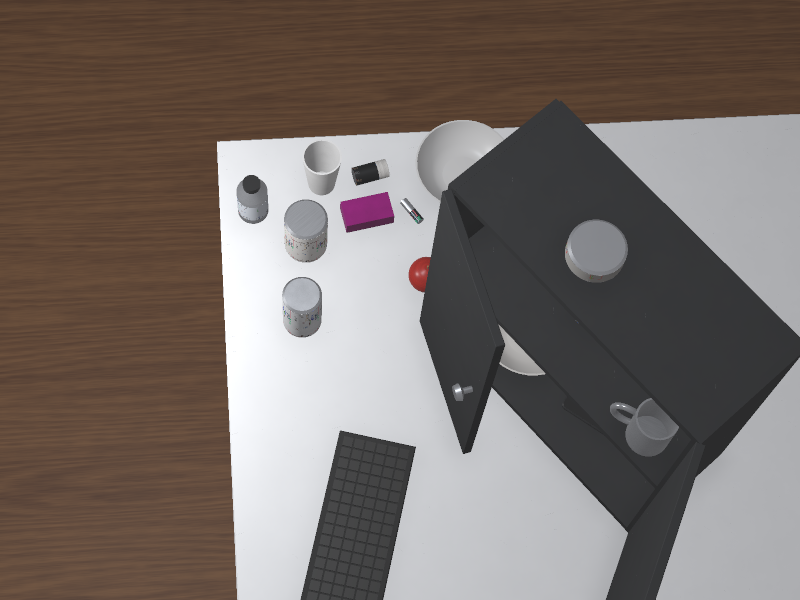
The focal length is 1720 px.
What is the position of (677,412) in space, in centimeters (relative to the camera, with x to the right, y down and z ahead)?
(38.0, 15.4, 235.3)

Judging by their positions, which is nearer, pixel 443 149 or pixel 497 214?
pixel 497 214

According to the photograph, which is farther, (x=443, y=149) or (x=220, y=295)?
(x=220, y=295)

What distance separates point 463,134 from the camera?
3.063 metres

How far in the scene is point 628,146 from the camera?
3.098m

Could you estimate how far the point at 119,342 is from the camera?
3816 mm

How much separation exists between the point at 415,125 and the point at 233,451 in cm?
140.0

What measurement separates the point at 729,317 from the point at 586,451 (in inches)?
21.22

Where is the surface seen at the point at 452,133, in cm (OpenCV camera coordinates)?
(9.3, -29.6, 306.0)

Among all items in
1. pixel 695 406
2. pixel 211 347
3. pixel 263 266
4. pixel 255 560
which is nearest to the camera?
pixel 695 406

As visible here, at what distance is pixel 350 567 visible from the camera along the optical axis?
2778 mm

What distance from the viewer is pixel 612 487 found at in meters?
2.852

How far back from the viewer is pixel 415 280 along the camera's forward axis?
2.935 m

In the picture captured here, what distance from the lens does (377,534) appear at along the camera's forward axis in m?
2.803

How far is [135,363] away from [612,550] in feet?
4.515

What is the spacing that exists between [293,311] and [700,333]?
73.2 centimetres

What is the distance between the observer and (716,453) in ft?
9.120
